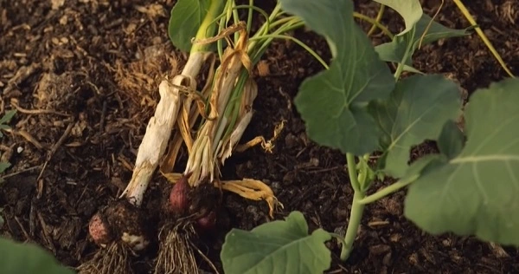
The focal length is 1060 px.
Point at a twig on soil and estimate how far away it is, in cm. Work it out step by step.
Location: (36, 111)
Opposite edges: (11, 105), (69, 115)
Size in the image = √((69 − 11)² + (115 − 105)²) = 59 px
Actual size ≈ 6.6 cm
Depth = focal length × actual size ÷ size in the image = 1060 × 6.6 ÷ 59 = 118.6 cm
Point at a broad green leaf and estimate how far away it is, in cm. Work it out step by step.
Location: (413, 117)
Opposite edges: (381, 162), (444, 77)
Size in the image = √((444 − 381)² + (162 − 77)²) = 106 px
Actual size ≈ 9.2 cm
Depth = focal length × actual size ÷ size in the image = 1060 × 9.2 ÷ 106 = 92.0 cm
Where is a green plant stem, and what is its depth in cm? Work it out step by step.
Location: (354, 210)
Opposite edges: (345, 260), (354, 155)
Size in the image = √((354 − 345)² + (260 − 155)²) = 105 px
Actual size ≈ 9.9 cm
Depth = focal length × actual size ÷ size in the image = 1060 × 9.9 ÷ 105 = 99.9 cm
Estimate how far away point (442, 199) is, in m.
0.841
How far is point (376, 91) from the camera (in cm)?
90.3
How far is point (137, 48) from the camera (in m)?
1.247
